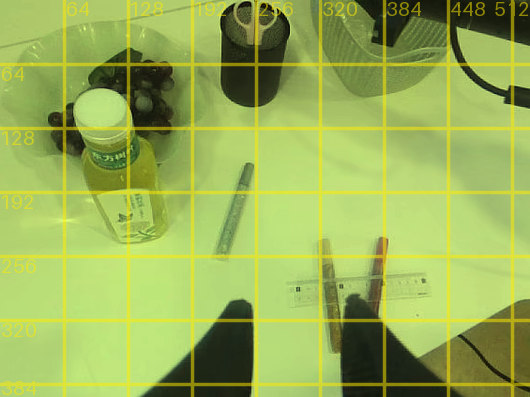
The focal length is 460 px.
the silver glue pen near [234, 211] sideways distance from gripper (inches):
left by 2.8
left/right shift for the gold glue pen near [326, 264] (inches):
right by 1.5
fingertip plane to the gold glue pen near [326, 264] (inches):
14.7
